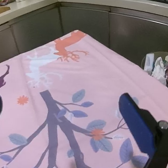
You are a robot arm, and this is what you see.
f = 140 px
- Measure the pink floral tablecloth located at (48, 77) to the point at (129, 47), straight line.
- The pink floral tablecloth located at (48, 77) and the point at (129, 47) are 504 millimeters apart.
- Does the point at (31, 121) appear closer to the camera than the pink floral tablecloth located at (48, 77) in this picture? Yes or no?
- yes
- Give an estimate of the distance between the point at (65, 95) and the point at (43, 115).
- The distance separating the point at (65, 95) and the point at (43, 115) is roughly 74 millimeters.
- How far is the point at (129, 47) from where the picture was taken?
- From where the picture was taken, the point at (129, 47) is about 725 millimeters away.
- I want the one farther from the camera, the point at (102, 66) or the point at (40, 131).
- Depth comparison of the point at (102, 66) and the point at (40, 131): the farther is the point at (102, 66).
